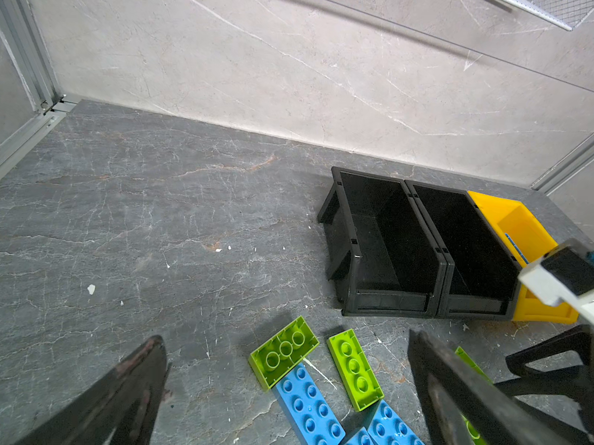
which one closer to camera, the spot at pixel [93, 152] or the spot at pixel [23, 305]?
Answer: spot at pixel [23, 305]
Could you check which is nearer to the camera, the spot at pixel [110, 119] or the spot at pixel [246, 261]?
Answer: spot at pixel [246, 261]
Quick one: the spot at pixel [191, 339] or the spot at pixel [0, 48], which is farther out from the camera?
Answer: spot at pixel [0, 48]
